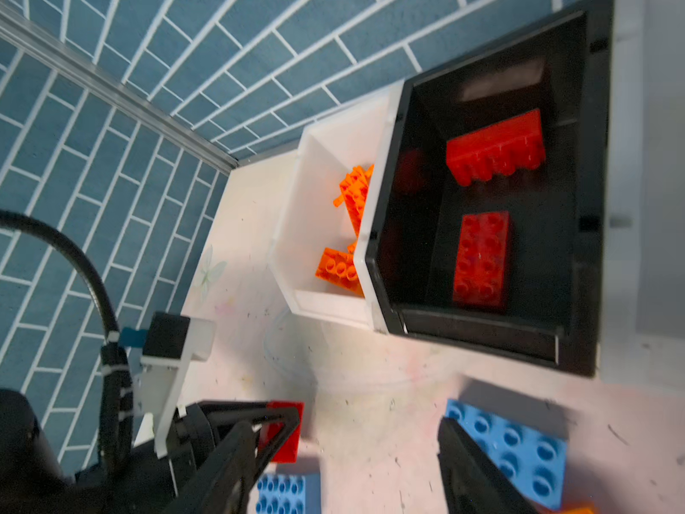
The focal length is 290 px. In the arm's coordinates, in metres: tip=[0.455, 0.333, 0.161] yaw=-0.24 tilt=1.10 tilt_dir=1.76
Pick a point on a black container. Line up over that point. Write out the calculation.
Black container: at (479, 330)
Spot straight below the gripper: (478, 431)
Offset right in the picture ~ 0.024 m
Offset up in the picture ~ 0.050 m
Picture right, in the arm's axes = (cos(yaw), sin(yaw)) = (cos(-0.24), sin(-0.24)) = (0.971, -0.238)
Picture up, in the arm's axes = (-sin(yaw), cos(yaw)) = (0.238, 0.971)
Move = offset right * picture right + offset up * picture up = 0.024 * (0.971, -0.238) + 0.050 * (0.238, 0.971) = (0.035, 0.043) m
New position = tip + move = (0.455, 0.333) + (0.035, 0.043) = (0.490, 0.376) m
Distance to move = sqrt(0.035**2 + 0.043**2) = 0.055 m
Already lined up (within 0.02 m)? 0.055 >= 0.02, so no
